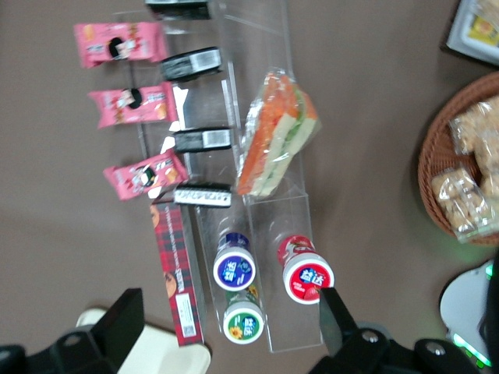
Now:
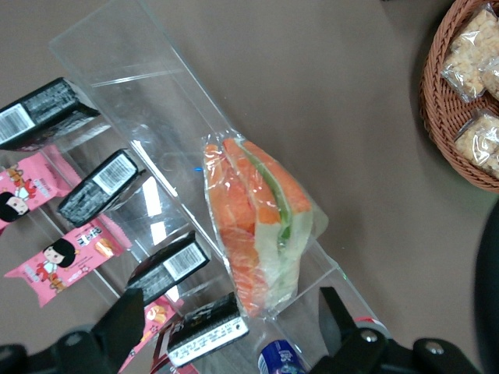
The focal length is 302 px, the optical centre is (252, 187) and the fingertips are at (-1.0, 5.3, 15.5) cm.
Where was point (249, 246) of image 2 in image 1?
[271, 128]
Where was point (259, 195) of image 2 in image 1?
[292, 101]
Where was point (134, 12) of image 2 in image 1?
out of view
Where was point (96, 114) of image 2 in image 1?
[207, 18]
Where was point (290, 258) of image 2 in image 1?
[287, 153]
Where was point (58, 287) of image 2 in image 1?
[118, 120]
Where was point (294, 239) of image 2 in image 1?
[297, 138]
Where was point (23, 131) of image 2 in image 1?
[168, 2]
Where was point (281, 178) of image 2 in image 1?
[307, 101]
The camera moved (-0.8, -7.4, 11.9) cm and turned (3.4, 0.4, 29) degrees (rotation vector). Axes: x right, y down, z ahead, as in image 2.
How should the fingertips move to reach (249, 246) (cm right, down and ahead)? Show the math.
In image 1: (271, 128)
Lens distortion: small
Corrected for the turn = (271, 128) rotated by (-3.4, -0.4, -29) degrees = (243, 144)
Parallax in y = 144 - 246 = -102 px
Pixels from centre = 144 - 187 = -43 px
Depth = (focal length × move down - pixels from centre × move ahead) / parallax = (302 × (-7.4) - (-43) × 11.9) / (-102) = (-2234.8 - (-511.7)) / (-102) = -1723.1 / (-102) = 16.9 cm
Right of the camera = (x - centre x) × depth / focal length = (249 - 252) × 16.9 / 302 = -0.2 cm
Down from the camera = (y - centre y) × depth / focal length = (246 - 187) × 16.9 / 302 = 3.3 cm
From the fingertips = (right, down, depth) - fingertips = (-0.2, 3.3, 16.9) - (-1.0, 5.3, 15.5) = (0.8, -2.0, 1.4) cm
Would closing now pinch that exact spot? no
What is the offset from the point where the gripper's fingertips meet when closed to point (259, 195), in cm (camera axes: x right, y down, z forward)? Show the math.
In image 1: (292, 101)
Lens distortion: small
Corrected for the turn = (292, 101) rotated by (-3.4, -0.4, -29) degrees = (248, 111)
Parallax in y = 111 - 195 = -84 px
Pixels from centre = 111 - 187 = -76 px
Depth = (focal length × move down - pixels from centre × move ahead) / parallax = (302 × (-7.4) - (-76) × 11.9) / (-84) = (-2234.8 - (-904.4)) / (-84) = -1330.4 / (-84) = 15.8 cm
Right of the camera = (x - centre x) × depth / focal length = (259 - 252) × 15.8 / 302 = 0.4 cm
Down from the camera = (y - centre y) × depth / focal length = (195 - 187) × 15.8 / 302 = 0.4 cm
From the fingertips = (right, down, depth) - fingertips = (0.4, 0.4, 15.8) - (-1.0, 5.3, 15.5) = (1.4, -4.9, 0.3) cm
Would closing now pinch that exact spot? no
